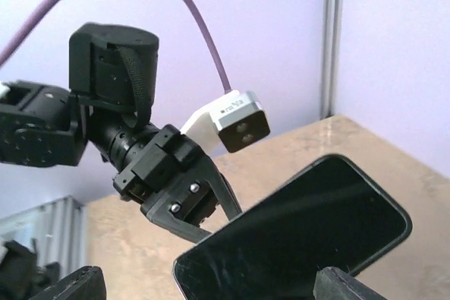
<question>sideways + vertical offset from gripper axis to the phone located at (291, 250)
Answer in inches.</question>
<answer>2.1 inches right, 2.1 inches down</answer>
